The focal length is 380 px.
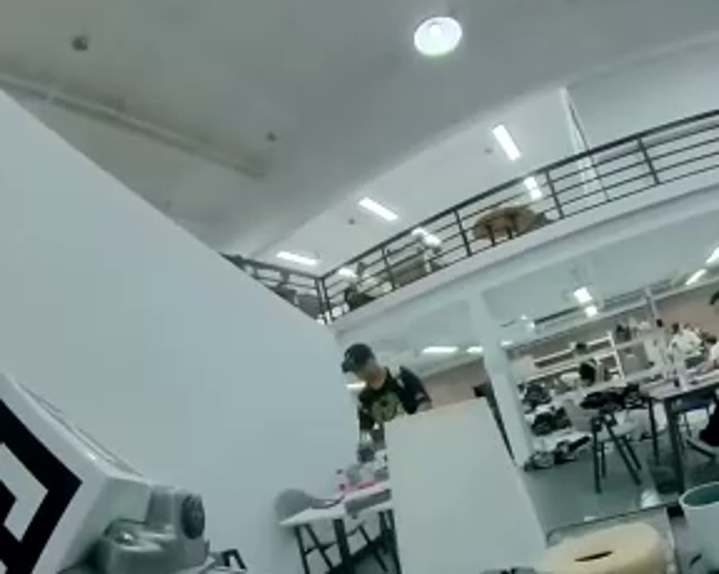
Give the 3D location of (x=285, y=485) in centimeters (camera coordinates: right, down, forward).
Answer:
(-60.0, 136.2, 257.3)

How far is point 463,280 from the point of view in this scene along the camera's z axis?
4797 millimetres

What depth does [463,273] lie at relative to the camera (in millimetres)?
4731

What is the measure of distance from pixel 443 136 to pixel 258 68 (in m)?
2.762

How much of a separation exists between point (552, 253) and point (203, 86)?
5078 mm

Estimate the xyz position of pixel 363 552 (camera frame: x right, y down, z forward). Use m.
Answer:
(-0.105, 2.008, 2.541)

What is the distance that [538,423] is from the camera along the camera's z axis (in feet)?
13.415

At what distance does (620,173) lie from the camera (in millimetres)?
4112

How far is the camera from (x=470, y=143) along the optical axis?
22.081 feet

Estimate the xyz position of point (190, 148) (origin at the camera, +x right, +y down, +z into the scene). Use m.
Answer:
(-2.583, -2.105, 6.044)

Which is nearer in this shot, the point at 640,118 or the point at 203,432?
the point at 203,432

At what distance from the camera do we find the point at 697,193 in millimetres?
3283

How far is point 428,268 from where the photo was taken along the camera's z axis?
5770 mm

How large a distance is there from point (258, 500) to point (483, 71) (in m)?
5.546

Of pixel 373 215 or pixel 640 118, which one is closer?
pixel 640 118

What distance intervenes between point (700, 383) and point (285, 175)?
21.549 feet

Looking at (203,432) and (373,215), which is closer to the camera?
(203,432)

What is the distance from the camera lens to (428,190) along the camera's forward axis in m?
7.838

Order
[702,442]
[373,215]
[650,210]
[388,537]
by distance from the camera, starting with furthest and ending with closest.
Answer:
[373,215], [650,210], [388,537], [702,442]

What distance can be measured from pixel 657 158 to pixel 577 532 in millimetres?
5001

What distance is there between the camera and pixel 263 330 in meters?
3.189

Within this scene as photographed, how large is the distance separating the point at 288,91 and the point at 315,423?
4.465 meters

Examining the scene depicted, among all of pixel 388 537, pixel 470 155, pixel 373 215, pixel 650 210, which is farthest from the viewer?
pixel 373 215
